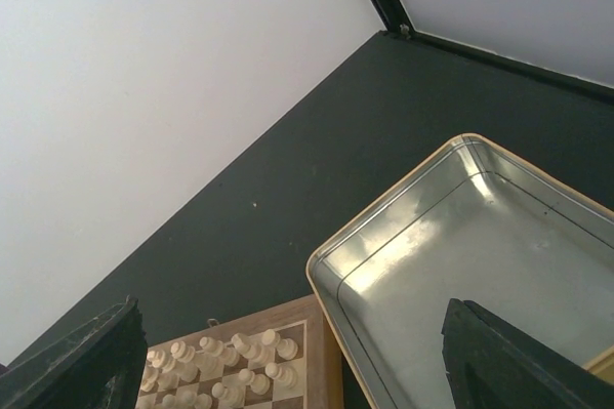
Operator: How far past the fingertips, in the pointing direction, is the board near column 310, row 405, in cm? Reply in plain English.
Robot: To be level with the board near column 310, row 405, the gripper must still advance 13 cm.
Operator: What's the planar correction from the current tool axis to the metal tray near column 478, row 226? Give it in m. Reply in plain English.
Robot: Aligning the claw with the metal tray near column 478, row 226 in the gripper's frame takes 0.16 m to the right and 0.10 m down.
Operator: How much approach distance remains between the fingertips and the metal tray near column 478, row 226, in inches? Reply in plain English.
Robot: Along the tool axis, the metal tray near column 478, row 226 sits beyond the tool tip by 9 in.
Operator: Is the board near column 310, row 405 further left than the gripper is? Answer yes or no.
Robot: no
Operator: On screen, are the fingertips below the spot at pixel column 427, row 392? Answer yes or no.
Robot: No.
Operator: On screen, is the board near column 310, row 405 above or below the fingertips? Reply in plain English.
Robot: The board near column 310, row 405 appears below the fingertips in the 2D image.
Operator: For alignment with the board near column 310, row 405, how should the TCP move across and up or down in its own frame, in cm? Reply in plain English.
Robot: In the gripper frame, pointing the fingers straight at the board near column 310, row 405 calls for a shift of 2 cm to the right and 21 cm down.
